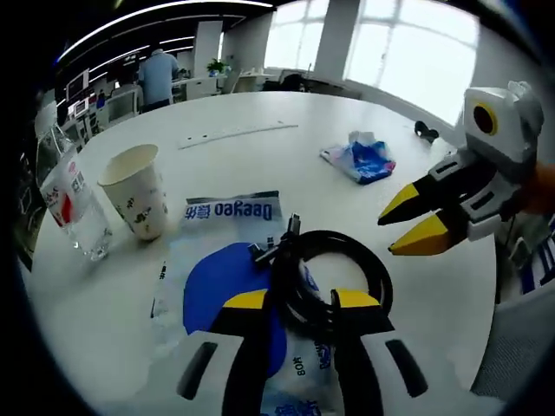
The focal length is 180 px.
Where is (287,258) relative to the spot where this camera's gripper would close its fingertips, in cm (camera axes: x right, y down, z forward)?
(-0.4, -1.6, 1.4)

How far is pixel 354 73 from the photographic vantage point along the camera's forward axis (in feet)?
6.553

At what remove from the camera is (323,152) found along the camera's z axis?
31.9cm

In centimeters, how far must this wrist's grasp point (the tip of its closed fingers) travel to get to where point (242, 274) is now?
3.9

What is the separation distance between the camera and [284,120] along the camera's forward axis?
1.503 ft

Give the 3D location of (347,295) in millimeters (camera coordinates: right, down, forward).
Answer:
(32, 51, 102)

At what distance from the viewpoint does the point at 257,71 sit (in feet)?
8.627

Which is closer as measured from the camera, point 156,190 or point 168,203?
point 156,190

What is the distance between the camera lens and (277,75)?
251.5 cm

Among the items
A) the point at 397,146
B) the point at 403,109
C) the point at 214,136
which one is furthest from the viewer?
the point at 403,109

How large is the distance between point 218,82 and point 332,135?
3.119 m

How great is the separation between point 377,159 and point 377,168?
0.134ft

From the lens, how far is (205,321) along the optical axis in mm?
100

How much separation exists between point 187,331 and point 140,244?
11.3 cm

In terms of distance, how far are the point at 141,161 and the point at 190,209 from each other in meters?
0.076

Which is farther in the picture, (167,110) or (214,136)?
(167,110)

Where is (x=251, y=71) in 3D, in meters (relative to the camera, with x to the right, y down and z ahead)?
(-0.796, -2.601, 2.546)

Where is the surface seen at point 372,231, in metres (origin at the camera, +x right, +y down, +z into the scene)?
(0.092, 0.022, 0.206)

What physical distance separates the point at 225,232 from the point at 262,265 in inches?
2.08

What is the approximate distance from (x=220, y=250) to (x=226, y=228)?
0.085 ft

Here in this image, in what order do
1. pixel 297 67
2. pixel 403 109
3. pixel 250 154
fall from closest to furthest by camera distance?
pixel 250 154
pixel 403 109
pixel 297 67

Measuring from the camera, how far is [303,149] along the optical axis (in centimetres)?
33.1

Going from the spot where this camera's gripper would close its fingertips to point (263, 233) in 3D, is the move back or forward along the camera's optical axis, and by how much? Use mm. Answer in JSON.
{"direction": "forward", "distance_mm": 47}

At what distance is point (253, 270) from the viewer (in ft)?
0.444

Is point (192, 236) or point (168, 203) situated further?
point (168, 203)

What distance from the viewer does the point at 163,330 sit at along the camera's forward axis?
9.4 centimetres

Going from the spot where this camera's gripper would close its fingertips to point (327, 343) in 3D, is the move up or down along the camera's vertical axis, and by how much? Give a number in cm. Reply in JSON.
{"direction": "down", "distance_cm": 4.2}
